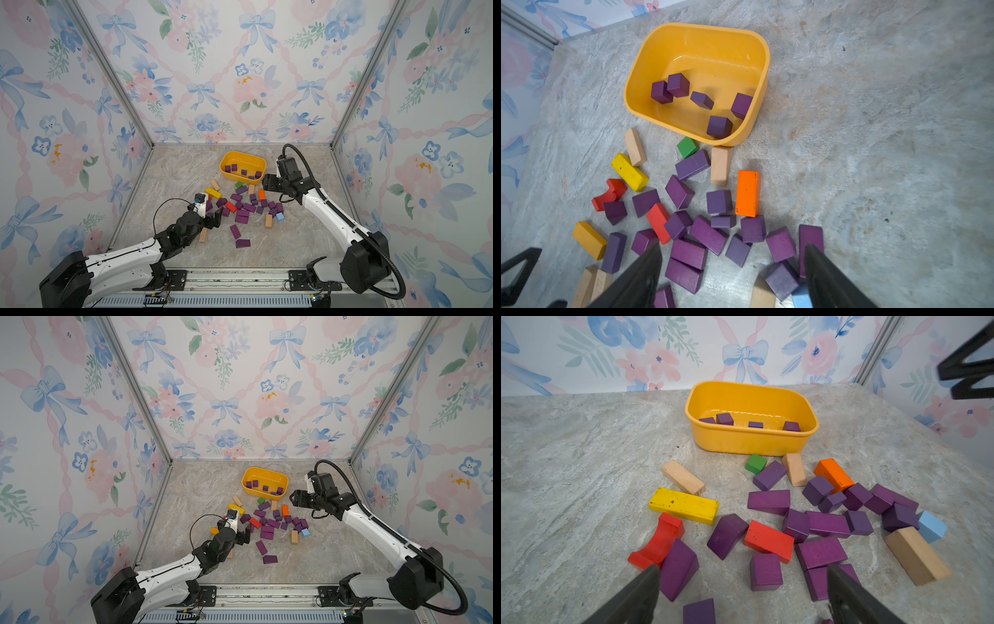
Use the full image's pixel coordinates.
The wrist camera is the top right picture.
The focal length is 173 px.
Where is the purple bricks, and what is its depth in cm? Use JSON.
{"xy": [678, 84], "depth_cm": 31.1}
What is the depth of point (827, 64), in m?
0.276
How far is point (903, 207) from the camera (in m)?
0.217
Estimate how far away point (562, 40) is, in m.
0.555
